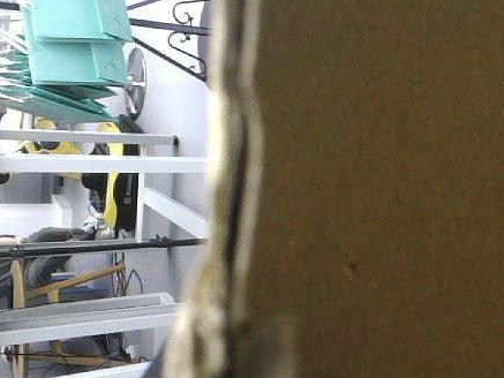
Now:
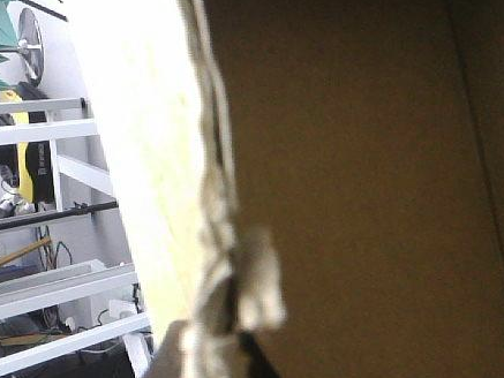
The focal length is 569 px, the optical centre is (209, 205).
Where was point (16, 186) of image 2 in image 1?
[102, 211]
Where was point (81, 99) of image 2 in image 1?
[174, 137]
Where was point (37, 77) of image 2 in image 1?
[136, 112]
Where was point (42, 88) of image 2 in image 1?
[139, 122]
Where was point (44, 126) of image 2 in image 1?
[136, 159]
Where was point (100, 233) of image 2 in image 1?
[174, 268]
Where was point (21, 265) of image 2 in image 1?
[93, 288]
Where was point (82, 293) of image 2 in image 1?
[148, 324]
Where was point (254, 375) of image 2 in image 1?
on the gripper
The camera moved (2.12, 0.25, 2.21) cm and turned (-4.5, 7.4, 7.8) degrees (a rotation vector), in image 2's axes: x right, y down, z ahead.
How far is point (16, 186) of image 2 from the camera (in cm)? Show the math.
Match in image 1: (102, 211)
Lens distortion: small
With the camera's turn undone = (102, 211) rotated by (4.5, -7.4, -7.8) degrees = (22, 186)
Disparity in x = 22 - 16 = 6 px, too small to triangulate
Depth: about 358.4 cm
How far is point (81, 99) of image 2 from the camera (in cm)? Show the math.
Match in image 1: (174, 137)
Lens distortion: small
With the camera's turn undone = (174, 137) rotated by (4.5, -7.4, -7.8) degrees = (86, 100)
Disparity in x = 86 - 81 = 5 px, too small to triangulate
Depth: about 291.7 cm
